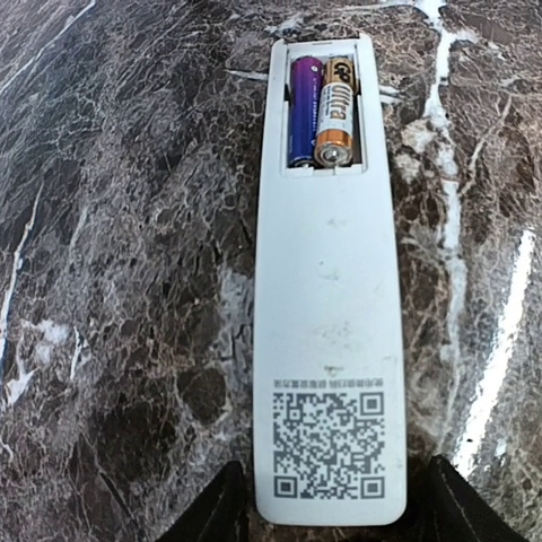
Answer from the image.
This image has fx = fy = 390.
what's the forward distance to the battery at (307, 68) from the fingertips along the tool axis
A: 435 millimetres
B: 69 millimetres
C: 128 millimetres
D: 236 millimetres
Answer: B
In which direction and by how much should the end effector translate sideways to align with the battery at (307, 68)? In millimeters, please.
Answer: 9 millimetres left
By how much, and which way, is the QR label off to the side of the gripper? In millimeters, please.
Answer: 2 millimetres left
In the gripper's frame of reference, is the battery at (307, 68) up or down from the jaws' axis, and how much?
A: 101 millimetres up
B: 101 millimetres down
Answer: A
